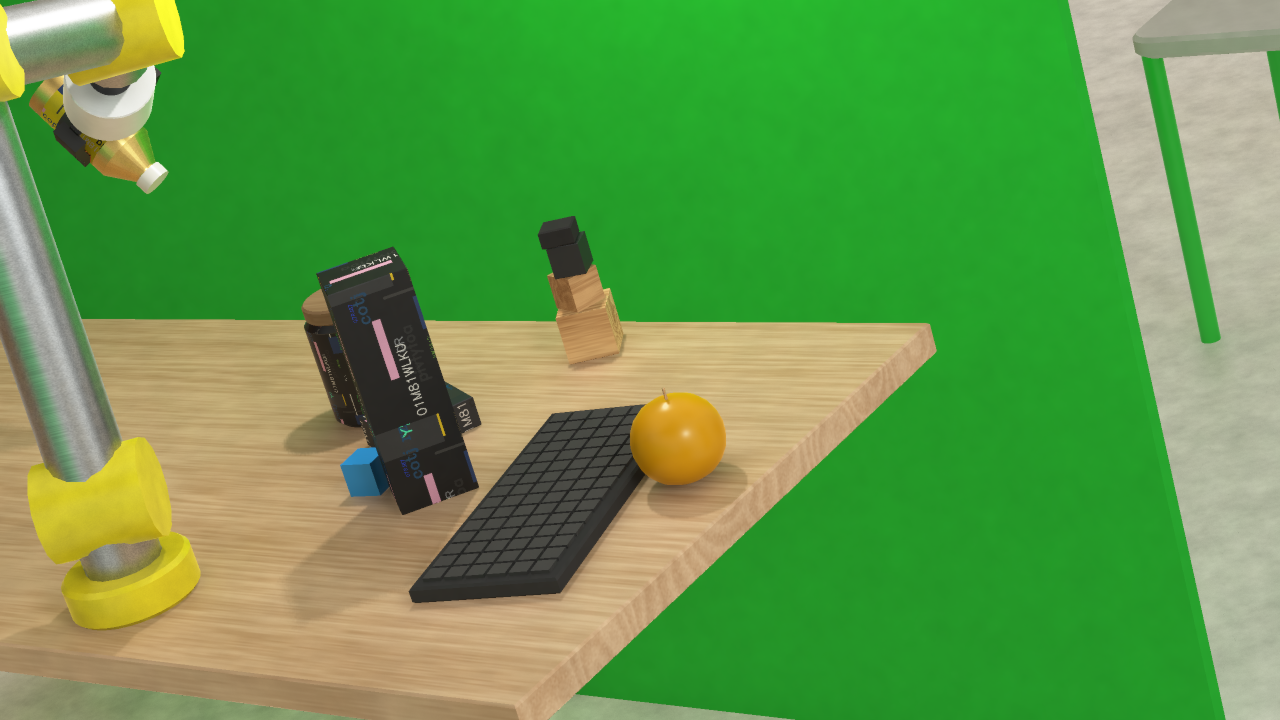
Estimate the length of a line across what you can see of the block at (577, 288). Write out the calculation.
Physical size ≈ 4.5 cm
Endpoints: (553, 296), (600, 282)
Size in the image = sqrt((600 - 553)^2 + (296 - 282)^2) = 49 px
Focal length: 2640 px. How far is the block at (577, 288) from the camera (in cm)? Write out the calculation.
Distance = focal length * physical size / size in the image = 2640 * 4.5 / 49 = 242.4 cm
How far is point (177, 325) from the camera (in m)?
2.851
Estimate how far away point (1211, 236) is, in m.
4.075
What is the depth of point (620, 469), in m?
2.139
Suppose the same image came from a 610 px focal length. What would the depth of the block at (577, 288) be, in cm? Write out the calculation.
Distance = focal length * physical size / size in the image = 610 * 4.5 / 49 = 56.0 cm
